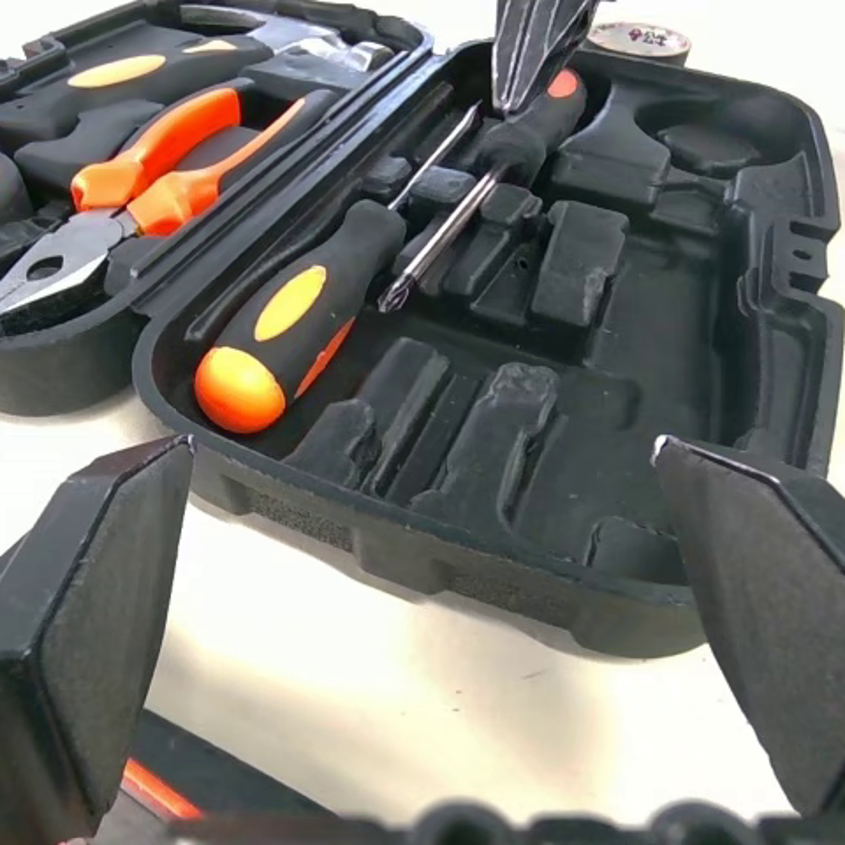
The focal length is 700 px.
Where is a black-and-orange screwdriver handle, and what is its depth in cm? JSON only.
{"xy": [279, 342], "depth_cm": 16.0}
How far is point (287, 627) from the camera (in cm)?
13.6
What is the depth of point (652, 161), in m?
0.228
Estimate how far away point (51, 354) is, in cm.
15.7
